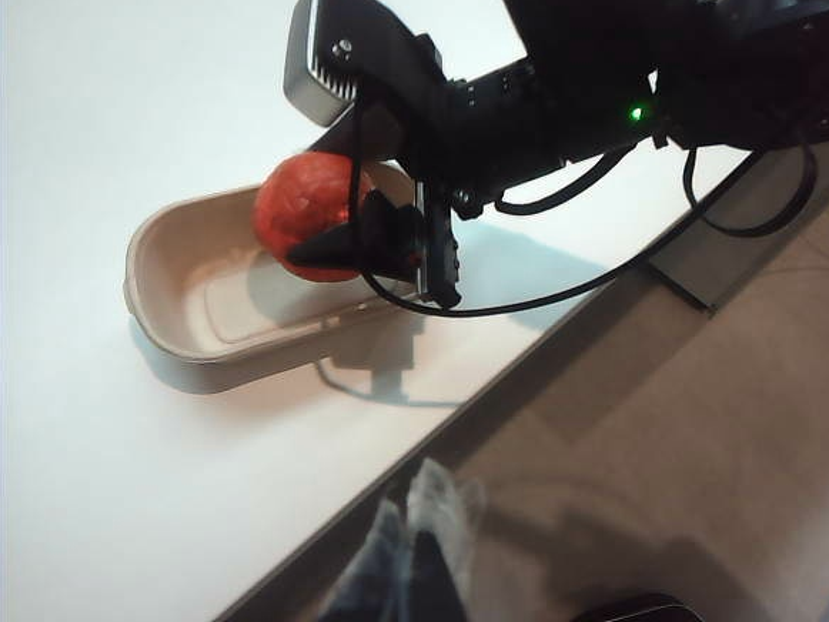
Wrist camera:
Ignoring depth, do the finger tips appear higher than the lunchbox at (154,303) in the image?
no
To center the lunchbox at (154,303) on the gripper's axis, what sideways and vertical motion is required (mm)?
181 left; 121 down
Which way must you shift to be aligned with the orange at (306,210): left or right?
left
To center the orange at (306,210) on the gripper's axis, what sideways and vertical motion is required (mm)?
79 left; 54 down
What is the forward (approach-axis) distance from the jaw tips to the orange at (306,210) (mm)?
253
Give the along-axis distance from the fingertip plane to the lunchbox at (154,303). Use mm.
269
